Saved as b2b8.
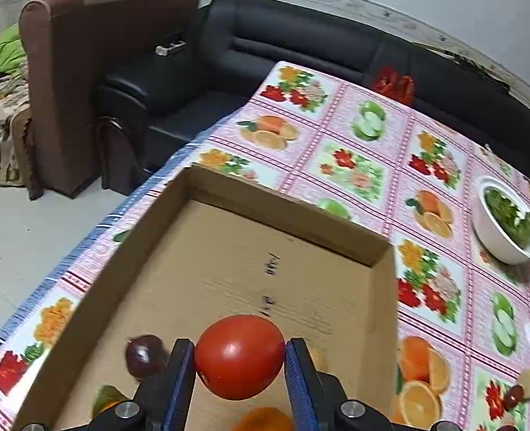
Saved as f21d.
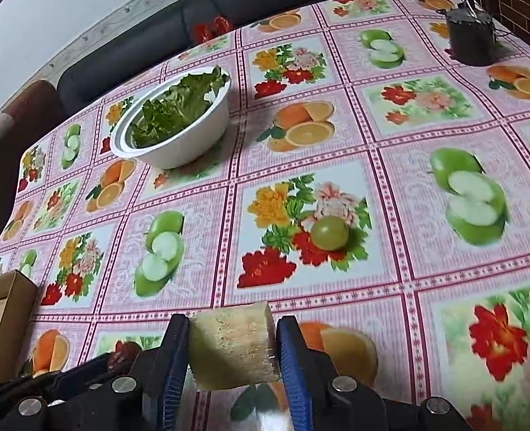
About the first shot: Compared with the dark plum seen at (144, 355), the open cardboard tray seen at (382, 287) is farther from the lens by 94 mm.
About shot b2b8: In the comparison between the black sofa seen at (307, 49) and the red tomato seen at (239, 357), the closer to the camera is the red tomato.
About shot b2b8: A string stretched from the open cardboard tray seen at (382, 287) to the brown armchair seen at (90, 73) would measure 1273 mm.
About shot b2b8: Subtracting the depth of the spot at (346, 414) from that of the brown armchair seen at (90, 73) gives 990 mm.
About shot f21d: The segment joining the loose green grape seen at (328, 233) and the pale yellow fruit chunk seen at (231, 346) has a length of 108 mm.
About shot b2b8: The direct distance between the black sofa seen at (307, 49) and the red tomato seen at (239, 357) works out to 1470 mm.
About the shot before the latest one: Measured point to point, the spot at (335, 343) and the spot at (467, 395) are 147 mm apart.
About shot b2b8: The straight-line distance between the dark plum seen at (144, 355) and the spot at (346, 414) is 141 mm.
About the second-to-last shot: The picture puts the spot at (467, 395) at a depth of 220 mm.
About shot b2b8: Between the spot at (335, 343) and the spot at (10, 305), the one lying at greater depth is the spot at (10, 305).
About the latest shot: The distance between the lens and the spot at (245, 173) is 282 mm.
